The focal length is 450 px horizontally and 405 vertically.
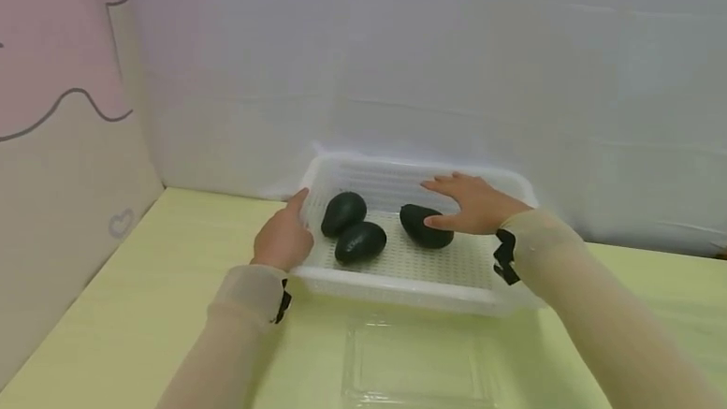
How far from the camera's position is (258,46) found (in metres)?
0.62

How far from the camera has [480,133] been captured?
647mm

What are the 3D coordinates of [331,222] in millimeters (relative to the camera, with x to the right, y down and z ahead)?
(-49, 29, 694)

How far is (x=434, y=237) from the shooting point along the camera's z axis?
68.8cm

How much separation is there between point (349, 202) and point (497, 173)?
0.23m

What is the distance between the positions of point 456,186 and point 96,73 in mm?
500

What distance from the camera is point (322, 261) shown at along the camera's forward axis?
0.67 metres

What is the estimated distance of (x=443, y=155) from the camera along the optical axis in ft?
2.20

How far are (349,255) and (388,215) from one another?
0.11 meters

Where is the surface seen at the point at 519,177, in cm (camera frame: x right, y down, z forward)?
(23.2, -4.6, 67.0)

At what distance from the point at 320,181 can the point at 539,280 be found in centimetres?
36.1

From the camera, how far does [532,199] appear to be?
689 mm

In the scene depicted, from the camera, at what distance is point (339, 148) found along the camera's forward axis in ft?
2.28

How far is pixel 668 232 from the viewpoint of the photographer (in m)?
0.73

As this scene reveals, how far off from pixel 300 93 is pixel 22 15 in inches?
13.50

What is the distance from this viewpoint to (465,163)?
2.199 feet

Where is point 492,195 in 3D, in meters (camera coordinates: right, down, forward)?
(0.152, -0.013, 0.533)
